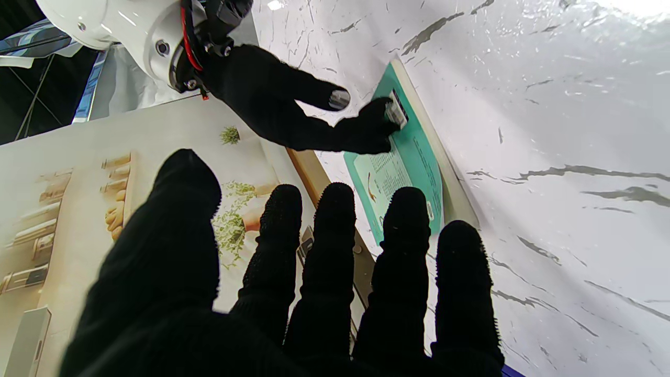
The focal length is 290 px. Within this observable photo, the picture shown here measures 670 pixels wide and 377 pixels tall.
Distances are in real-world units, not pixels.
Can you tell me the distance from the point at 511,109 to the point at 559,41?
0.122ft

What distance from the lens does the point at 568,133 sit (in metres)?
0.129

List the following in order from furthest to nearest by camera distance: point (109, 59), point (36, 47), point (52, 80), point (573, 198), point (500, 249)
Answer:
1. point (52, 80)
2. point (109, 59)
3. point (36, 47)
4. point (500, 249)
5. point (573, 198)

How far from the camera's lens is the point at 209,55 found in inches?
9.69

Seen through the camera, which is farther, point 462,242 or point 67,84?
point 67,84

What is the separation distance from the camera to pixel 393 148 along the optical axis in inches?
10.80

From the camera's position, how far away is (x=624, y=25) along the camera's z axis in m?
0.099

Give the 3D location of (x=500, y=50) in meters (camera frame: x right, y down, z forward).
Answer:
(0.092, -0.077, 0.147)

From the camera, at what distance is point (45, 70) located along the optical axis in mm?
3930

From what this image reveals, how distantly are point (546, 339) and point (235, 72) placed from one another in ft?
0.970

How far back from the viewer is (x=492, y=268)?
0.681 ft

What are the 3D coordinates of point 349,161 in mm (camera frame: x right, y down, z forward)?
(38, -53, 415)

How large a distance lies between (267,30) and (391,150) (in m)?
0.572

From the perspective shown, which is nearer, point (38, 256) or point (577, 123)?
point (577, 123)

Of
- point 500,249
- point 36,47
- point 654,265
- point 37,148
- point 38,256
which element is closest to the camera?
point 654,265

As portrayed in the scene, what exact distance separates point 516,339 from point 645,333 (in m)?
0.093

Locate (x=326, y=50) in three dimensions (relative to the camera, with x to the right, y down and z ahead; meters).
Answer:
(0.004, -0.192, 0.371)

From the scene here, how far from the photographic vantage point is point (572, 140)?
0.128 m

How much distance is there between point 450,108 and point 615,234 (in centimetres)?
11.3

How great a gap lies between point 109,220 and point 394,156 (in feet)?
2.788

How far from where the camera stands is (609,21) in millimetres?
103

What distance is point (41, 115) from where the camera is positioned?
364.7cm
